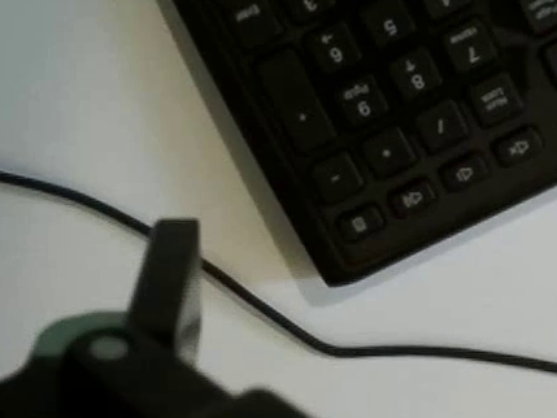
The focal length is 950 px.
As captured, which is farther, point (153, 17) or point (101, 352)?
point (153, 17)

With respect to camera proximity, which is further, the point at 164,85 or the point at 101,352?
the point at 164,85

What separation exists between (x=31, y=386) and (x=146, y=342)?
0.01m

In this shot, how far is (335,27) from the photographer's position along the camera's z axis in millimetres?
300

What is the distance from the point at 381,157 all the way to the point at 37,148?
0.401 ft

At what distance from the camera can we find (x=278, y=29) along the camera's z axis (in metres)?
0.30

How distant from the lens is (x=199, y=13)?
30.4cm

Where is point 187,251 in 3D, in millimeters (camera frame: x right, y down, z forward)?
(-14, 6, 145)

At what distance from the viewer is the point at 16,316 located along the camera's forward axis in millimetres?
359

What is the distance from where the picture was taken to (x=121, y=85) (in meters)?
0.33

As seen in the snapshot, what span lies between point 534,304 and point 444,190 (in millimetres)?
68

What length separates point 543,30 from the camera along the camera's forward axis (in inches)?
11.68

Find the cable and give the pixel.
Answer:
(509,360)

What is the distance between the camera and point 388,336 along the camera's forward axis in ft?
1.17

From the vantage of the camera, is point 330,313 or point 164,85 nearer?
point 164,85

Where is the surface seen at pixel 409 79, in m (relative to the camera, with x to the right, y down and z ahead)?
(0.042, -0.042, 0.303)

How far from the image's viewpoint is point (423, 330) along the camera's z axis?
356mm

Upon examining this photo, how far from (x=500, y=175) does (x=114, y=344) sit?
8.61 inches
